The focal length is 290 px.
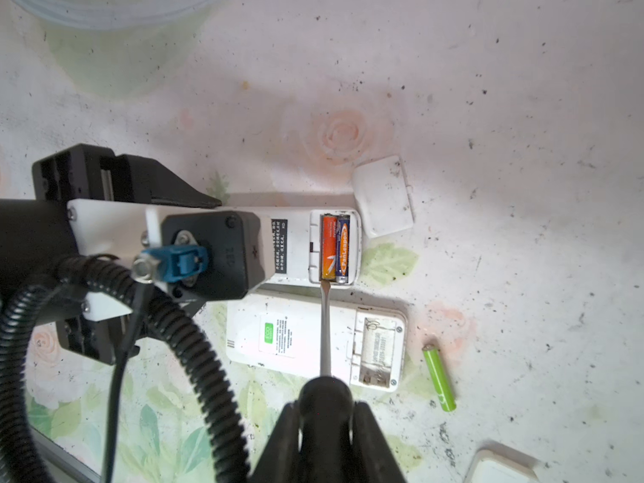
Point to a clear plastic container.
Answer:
[115,7]

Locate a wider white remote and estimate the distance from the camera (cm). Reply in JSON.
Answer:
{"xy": [313, 338], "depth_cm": 20.8}

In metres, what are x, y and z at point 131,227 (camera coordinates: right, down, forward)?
(-0.083, -0.005, 0.126)

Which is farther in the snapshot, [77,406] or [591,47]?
[77,406]

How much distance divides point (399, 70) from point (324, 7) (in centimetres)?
7.1

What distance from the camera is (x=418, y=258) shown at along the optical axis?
20.3 centimetres

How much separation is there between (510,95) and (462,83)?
0.030 m

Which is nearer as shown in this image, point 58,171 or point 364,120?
point 58,171

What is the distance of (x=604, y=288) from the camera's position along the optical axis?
17.5 centimetres

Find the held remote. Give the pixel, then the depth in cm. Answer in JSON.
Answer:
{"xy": [299, 244], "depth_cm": 20.8}

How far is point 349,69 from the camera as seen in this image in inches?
8.29

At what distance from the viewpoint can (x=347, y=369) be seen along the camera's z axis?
203 mm

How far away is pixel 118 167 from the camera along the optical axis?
15.1 cm

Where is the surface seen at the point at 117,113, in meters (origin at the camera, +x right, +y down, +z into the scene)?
(-0.183, -0.107, 0.265)

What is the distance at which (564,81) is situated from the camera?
17.7 cm

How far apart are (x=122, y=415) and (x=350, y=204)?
11.79 inches

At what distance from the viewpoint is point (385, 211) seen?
20.1 centimetres

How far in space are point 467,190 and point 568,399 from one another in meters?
0.145

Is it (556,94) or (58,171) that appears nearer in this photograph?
(58,171)

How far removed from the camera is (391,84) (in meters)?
0.203
